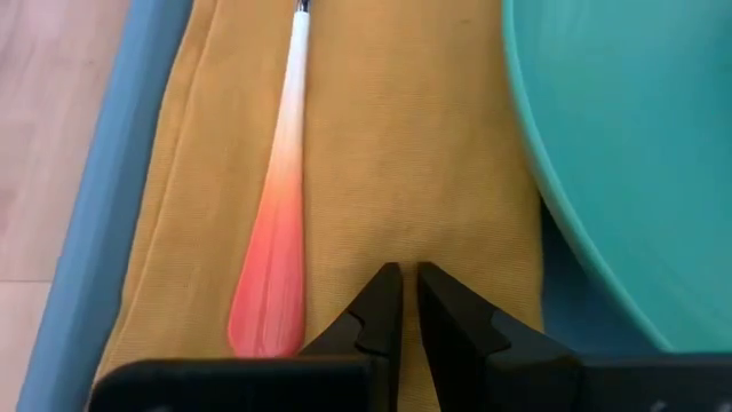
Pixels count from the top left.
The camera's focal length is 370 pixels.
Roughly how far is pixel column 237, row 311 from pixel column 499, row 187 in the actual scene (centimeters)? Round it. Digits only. 8
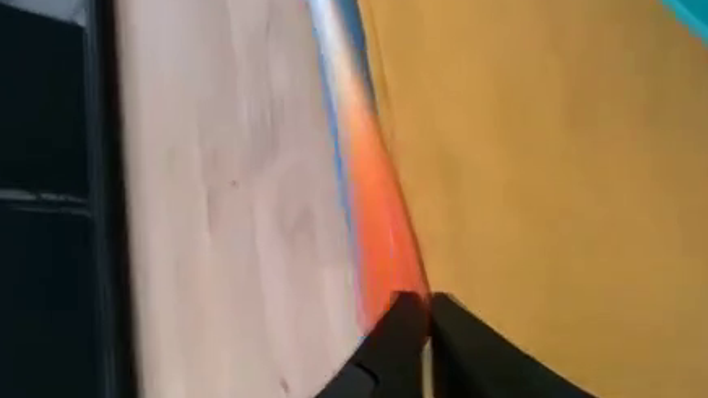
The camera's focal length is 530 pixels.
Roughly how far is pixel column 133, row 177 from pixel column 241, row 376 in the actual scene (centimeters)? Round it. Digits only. 20
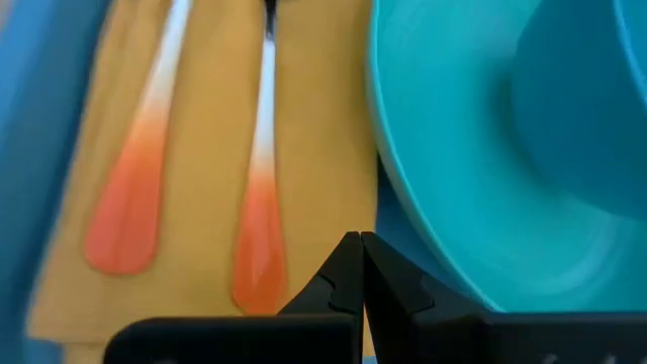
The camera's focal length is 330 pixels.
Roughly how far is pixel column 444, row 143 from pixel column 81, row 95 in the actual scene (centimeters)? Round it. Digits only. 16
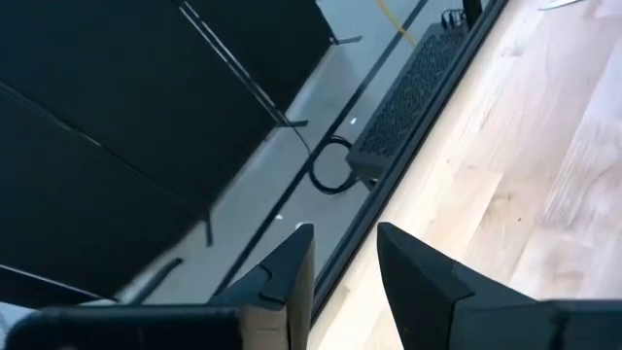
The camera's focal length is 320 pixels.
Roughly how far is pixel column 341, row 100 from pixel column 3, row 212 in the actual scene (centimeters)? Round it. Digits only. 189
